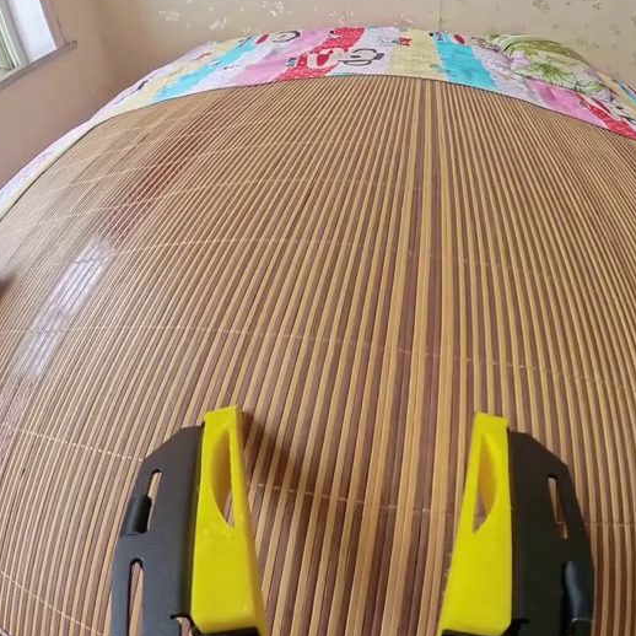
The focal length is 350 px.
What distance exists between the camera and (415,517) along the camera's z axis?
124 millimetres

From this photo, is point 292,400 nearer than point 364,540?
No

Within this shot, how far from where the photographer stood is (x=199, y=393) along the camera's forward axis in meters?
0.182

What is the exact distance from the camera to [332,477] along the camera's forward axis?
0.465 ft

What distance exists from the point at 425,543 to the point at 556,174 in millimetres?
381

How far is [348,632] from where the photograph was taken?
9.7 centimetres

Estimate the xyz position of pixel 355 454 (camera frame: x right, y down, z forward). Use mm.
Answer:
(16, 61, 147)

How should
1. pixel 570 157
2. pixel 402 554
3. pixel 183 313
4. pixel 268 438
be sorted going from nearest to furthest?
pixel 402 554, pixel 268 438, pixel 183 313, pixel 570 157

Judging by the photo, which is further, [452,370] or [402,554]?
[452,370]

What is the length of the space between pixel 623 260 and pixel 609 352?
11.6 cm

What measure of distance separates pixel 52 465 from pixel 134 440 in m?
0.069

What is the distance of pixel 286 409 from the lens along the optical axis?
167 millimetres

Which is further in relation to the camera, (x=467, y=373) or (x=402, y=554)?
(x=467, y=373)

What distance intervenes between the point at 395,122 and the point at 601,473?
1.378 ft

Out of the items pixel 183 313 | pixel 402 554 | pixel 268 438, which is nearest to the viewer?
pixel 402 554

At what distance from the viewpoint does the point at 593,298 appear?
19.7cm

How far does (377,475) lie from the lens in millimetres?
139

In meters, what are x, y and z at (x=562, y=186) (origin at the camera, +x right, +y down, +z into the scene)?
(0.238, -0.152, 0.295)

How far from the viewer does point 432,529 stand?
0.393 feet

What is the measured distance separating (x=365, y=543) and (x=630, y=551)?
0.442 feet

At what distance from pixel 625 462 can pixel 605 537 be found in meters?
0.044

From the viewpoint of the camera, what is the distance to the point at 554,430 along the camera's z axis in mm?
141

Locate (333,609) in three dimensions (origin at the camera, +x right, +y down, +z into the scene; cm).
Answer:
(0.3, 11.4, 10.4)
